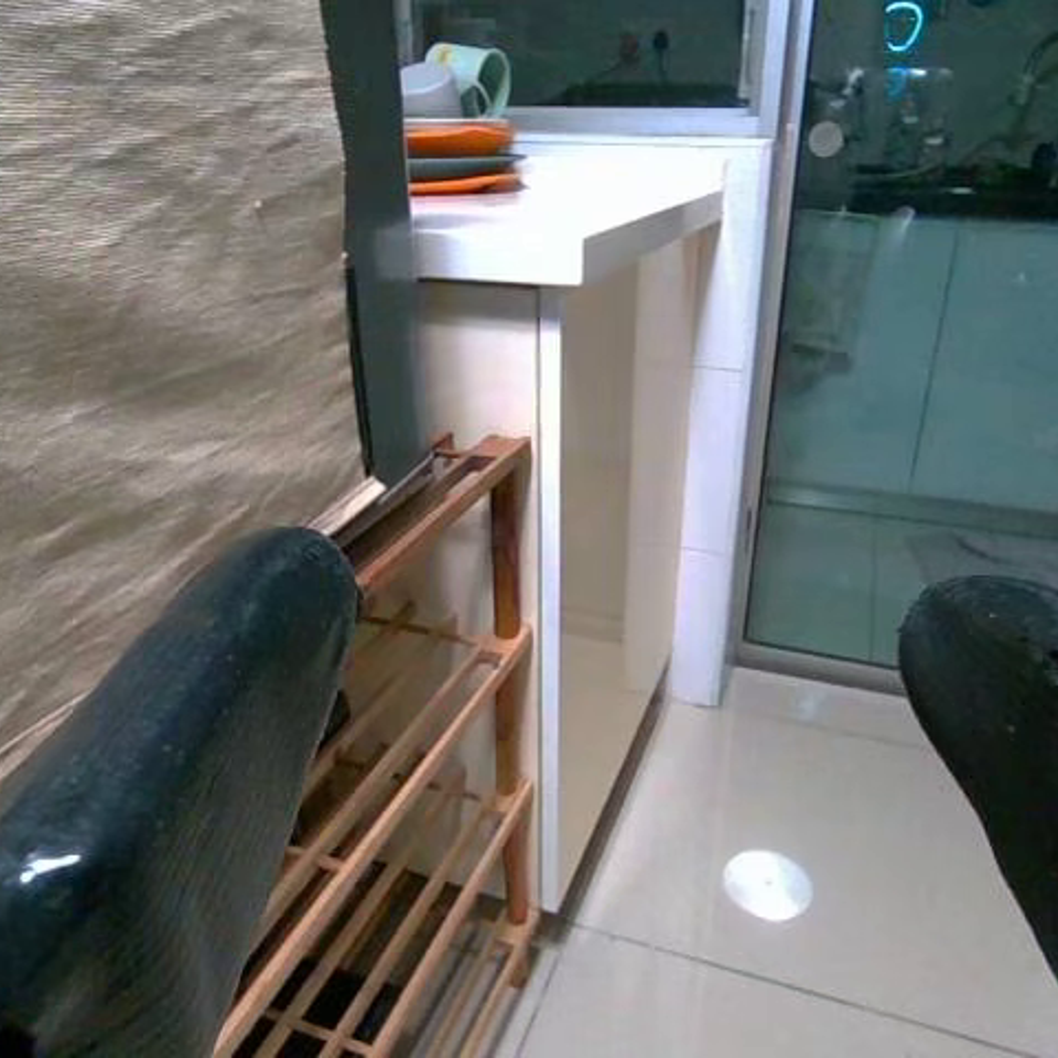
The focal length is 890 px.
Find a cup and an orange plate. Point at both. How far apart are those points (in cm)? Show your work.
Cup: at (481, 67), depth ≈ 91.2 cm
Orange plate: at (501, 181), depth ≈ 95.7 cm
Offset across the image ≈ 10.4 cm
Depth offset = 95.7 - 91.2 = 4.5 cm
Total distance = √(offset across the image² + depth offset²) = √(10.4² + 4.5²) = 11.3 cm
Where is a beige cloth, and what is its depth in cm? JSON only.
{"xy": [109, 369], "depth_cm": 32.7}
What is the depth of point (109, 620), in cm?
34.4
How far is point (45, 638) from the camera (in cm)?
32.0
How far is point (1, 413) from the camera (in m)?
0.291
